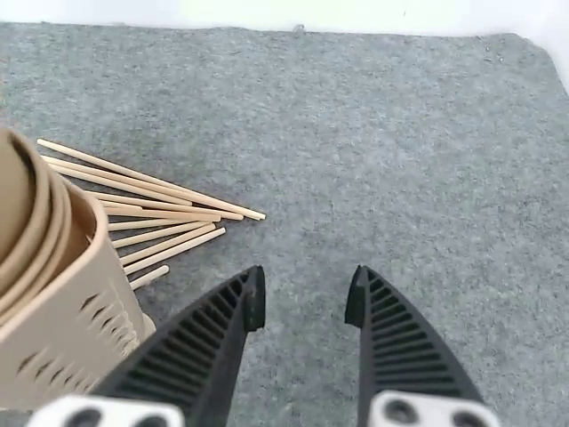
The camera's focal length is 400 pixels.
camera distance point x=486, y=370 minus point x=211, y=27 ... -0.16 meters.
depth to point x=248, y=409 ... 0.26 meters.
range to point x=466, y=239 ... 0.34 meters.
